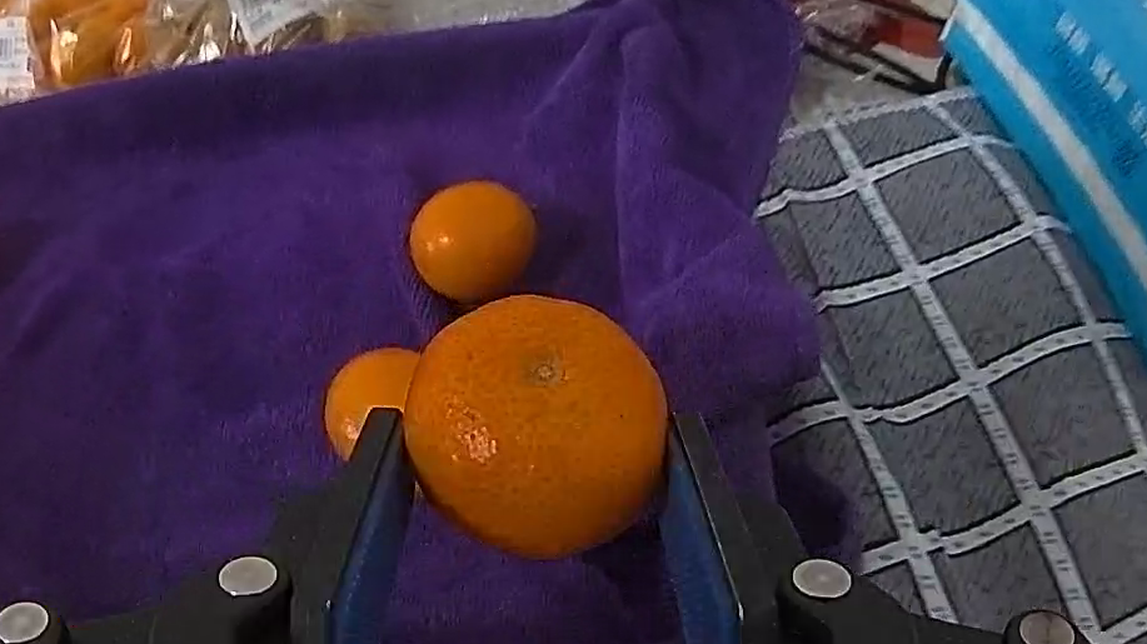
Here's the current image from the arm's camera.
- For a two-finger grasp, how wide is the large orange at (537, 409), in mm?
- I'd estimate 37 mm.
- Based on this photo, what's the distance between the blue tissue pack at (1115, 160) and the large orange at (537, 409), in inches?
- Around 7.3 in, point to point.
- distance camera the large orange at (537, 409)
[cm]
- It's about 10.1 cm away.
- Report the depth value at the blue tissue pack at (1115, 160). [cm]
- Estimated at 17.4 cm.
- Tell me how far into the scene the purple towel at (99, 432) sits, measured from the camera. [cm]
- It's about 18.9 cm away.
